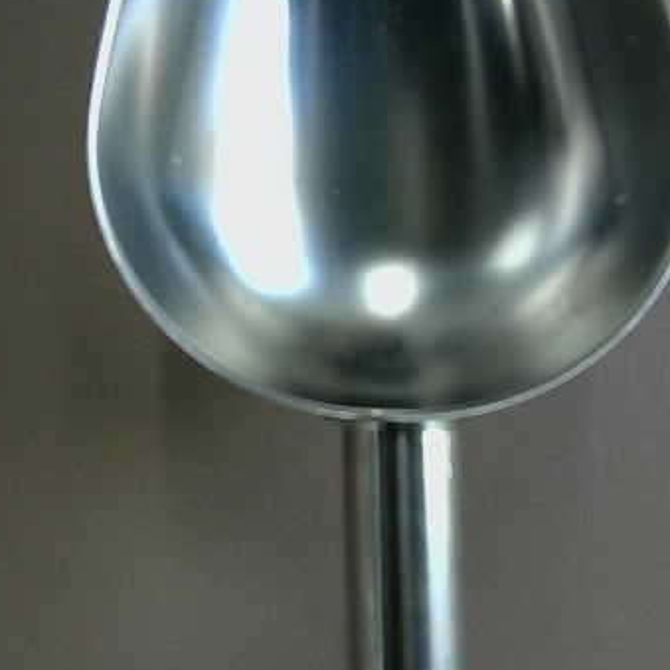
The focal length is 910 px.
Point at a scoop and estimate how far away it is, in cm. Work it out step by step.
Location: (396, 131)
Edges: (141, 304), (651, 304)
Size in the image = 651 - 141 = 510 px
Physical size ≈ 7.6 cm
Distance from the camera = focal length × physical size / size in the image = 910 × 7.6 / 510 = 13.6 cm
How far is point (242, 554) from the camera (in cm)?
19.6
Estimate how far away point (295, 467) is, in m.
0.196
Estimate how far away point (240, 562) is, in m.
0.196
